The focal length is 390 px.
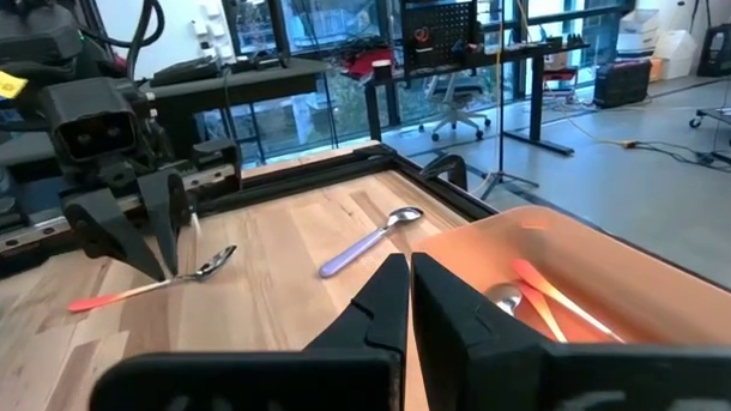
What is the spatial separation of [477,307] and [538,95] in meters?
3.435

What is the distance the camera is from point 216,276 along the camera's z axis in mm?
420

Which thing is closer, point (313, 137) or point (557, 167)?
point (557, 167)

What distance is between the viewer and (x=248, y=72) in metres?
0.955

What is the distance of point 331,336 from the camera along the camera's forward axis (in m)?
0.062

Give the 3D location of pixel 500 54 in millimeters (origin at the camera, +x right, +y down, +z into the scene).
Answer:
(810, -906, 2299)

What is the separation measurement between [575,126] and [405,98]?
61.67 inches

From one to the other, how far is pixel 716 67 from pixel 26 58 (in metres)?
6.028

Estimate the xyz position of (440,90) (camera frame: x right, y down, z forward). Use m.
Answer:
(0.682, -1.043, 3.497)

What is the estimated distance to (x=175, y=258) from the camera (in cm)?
27.0

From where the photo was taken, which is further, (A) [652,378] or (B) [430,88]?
(B) [430,88]

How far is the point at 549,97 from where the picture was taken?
394.4 centimetres

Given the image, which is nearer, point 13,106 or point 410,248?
point 13,106

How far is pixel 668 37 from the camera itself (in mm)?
4337

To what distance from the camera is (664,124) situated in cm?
322.6

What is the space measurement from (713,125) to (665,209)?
5.415 ft

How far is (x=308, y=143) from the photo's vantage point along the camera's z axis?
3688 millimetres
